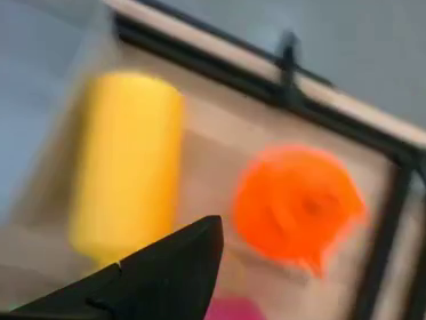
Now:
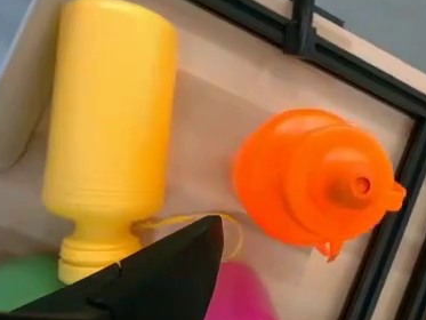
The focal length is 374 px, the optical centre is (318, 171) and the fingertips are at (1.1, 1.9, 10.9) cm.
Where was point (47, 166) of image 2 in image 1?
[73, 212]
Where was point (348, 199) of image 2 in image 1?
[322, 212]
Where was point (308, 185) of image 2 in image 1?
[291, 205]
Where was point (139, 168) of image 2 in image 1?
[153, 210]
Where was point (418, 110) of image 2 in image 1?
[395, 150]
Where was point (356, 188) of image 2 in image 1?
[328, 203]
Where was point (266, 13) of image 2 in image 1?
[256, 77]
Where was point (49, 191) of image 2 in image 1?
[76, 233]
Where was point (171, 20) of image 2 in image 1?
[178, 87]
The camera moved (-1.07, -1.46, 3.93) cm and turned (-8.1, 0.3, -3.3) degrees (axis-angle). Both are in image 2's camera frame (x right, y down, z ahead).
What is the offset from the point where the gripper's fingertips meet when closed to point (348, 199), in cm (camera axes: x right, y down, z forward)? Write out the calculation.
Match in image 1: (322, 212)
Lens distortion: small
Corrected for the turn = (322, 212) rotated by (8.1, -0.3, 3.3) degrees = (319, 159)
Parallax in y = 159 − 199 = -40 px
Pixels from centre = 159 − 171 = -12 px
Depth = (focal length × move down − pixels from centre × move ahead) ÷ parallax = (374 × (-1.46) − (-12) × 3.93) ÷ (-40) = (-546.04 − (-47.16)) ÷ (-40) = -498.88 ÷ (-40) = 12.5 cm
Right of the camera = (x − centre x) × depth ÷ focal length = (348 − 318) × 12.5 ÷ 374 = 1.0 cm
Down from the camera = (y − centre y) × depth ÷ focal length = (199 − 171) × 12.5 ÷ 374 = 0.9 cm
Offset = (right, down, depth) − fingertips = (1.0, 0.9, 12.5) − (1.1, 1.9, 10.9) = (-0.1, -1.0, 1.6) cm
If I closed now, would that point be between the fingertips? no
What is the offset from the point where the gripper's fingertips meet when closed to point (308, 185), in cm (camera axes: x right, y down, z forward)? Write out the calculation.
Match in image 1: (291, 205)
Lens distortion: small
Corrected for the turn = (291, 205) rotated by (8.1, -0.3, 3.3) degrees = (289, 150)
Parallax in y = 150 − 185 = -35 px
Pixels from centre = 150 − 171 = -21 px
Depth = (focal length × move down − pixels from centre × move ahead) ÷ parallax = (374 × (-1.46) − (-21) × 3.93) ÷ (-35) = (-546.04 − (-82.53)) ÷ (-35) = -463.51 ÷ (-35) = 13.2 cm
Right of the camera = (x − centre x) × depth ÷ focal length = (308 − 318) × 13.2 ÷ 374 = -0.4 cm
Down from the camera = (y − centre y) × depth ÷ focal length = (185 − 171) × 13.2 ÷ 374 = 0.5 cm
Offset = (right, down, depth) − fingertips = (-0.4, 0.5, 13.2) − (1.1, 1.9, 10.9) = (-1.5, -1.4, 2.3) cm
If I closed now, would that point be between the fingertips? no
